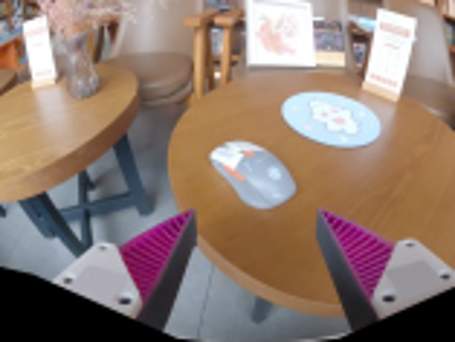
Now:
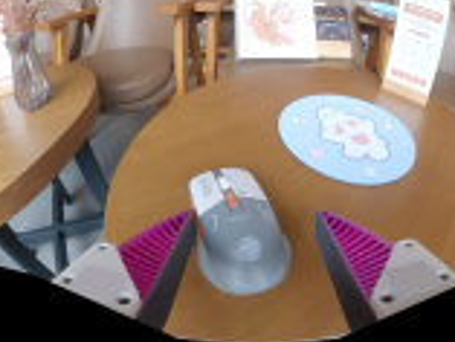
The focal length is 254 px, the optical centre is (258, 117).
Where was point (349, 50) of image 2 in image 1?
[343, 59]
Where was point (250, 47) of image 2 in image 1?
[259, 56]
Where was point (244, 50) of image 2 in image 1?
[254, 58]
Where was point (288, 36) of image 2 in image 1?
[290, 46]
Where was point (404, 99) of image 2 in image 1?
[379, 97]
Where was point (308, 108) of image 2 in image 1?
[303, 100]
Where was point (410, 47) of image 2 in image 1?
[384, 57]
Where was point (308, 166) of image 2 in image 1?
[301, 134]
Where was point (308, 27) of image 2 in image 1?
[308, 39]
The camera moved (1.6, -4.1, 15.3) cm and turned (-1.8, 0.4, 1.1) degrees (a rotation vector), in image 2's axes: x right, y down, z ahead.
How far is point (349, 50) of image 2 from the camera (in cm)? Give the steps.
In image 1: (343, 59)
Lens distortion: too large to triangulate
Depth ~ 89.2 cm
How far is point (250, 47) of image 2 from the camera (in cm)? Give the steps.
In image 1: (259, 56)
Lens distortion: small
With the camera's turn undone = (259, 56) rotated by (1.8, -0.4, -1.1) degrees = (256, 48)
Disparity in x = 256 - 250 = 6 px, too small to triangulate
Depth ~ 79.1 cm
